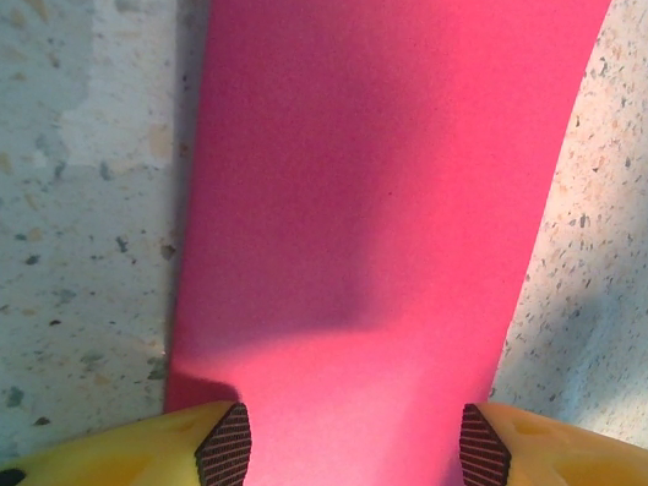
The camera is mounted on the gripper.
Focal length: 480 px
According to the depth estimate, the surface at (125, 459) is 7 centimeters from the camera.
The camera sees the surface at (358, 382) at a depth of 11 centimeters.
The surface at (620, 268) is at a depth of 17 centimeters.
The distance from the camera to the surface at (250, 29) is 7 centimeters.
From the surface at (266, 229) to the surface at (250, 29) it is 3 centimeters.
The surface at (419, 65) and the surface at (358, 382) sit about 7 centimeters from each other.
